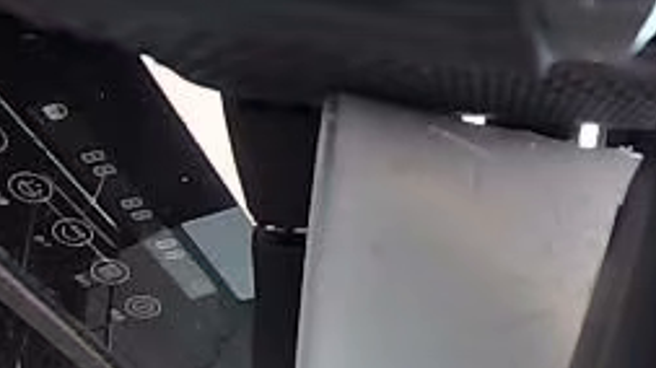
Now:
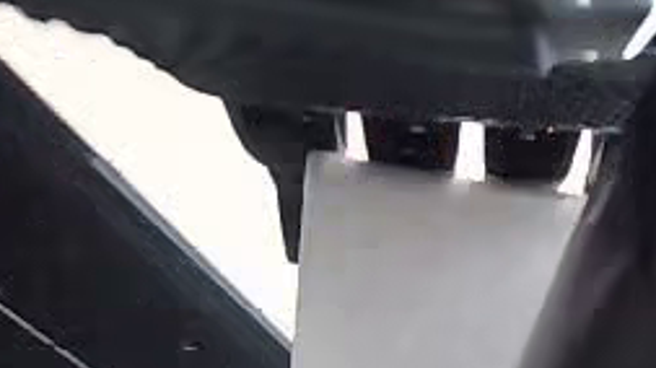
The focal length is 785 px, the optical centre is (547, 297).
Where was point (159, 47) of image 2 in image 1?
on the gripper
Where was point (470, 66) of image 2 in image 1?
on the gripper
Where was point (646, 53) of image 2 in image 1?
on the gripper
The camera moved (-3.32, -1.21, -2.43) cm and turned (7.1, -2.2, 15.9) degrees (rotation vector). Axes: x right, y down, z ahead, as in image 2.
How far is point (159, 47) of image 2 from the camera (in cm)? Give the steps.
In image 1: it moves with the camera, so can't triangulate
Depth ≈ 6.7 cm
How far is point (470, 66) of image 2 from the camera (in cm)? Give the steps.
In image 1: it moves with the camera, so can't triangulate
Depth ≈ 6.5 cm
